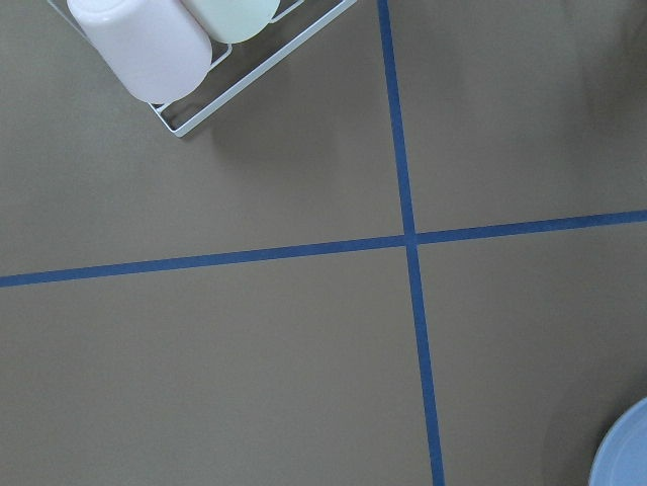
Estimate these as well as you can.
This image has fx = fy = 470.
I want to know how far the surface at column 296, row 401 is from the surface at column 94, row 224. A rough figure will do.
25 centimetres

From this vantage point, how far off is the cup rack at column 228, row 96? A rough figure will do.
44 centimetres

What is the depth value of the surface at column 374, row 161? A rough figure will do.
43 centimetres

